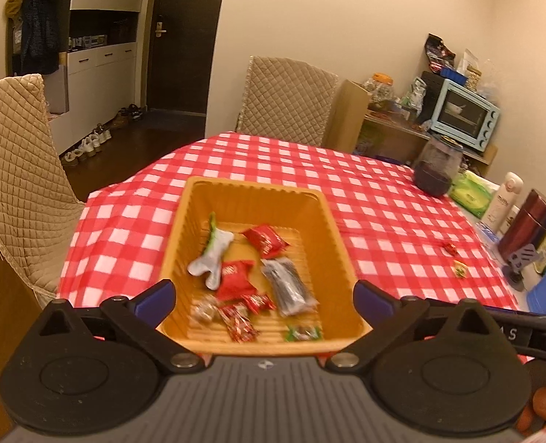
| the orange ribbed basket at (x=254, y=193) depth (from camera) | 16.4 in |
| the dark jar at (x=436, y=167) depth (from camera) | 25.4 in |
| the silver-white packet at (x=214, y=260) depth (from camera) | 13.3 in |
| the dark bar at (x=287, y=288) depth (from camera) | 12.8 in |
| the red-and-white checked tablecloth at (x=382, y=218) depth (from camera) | 21.1 in |
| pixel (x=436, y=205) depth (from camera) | 25.6 in |
